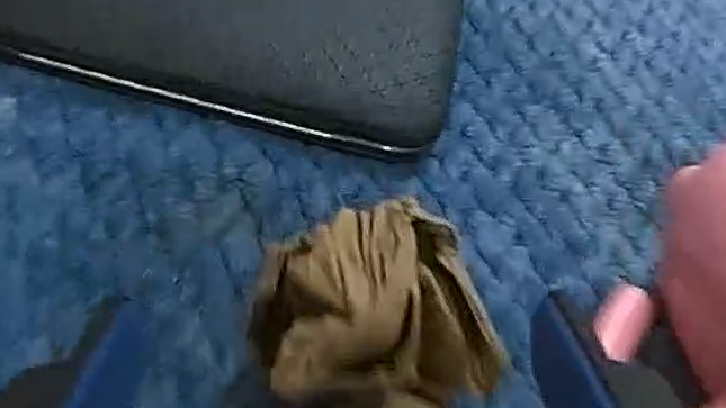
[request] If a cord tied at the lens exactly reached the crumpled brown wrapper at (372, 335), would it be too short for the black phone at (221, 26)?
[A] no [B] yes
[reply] B
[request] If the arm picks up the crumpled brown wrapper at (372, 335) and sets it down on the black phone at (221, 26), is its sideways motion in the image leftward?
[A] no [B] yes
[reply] B
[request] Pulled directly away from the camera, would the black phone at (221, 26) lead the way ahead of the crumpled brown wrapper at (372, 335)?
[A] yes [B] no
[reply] A
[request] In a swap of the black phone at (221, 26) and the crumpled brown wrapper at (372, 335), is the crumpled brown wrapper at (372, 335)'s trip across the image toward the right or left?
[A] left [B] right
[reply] A
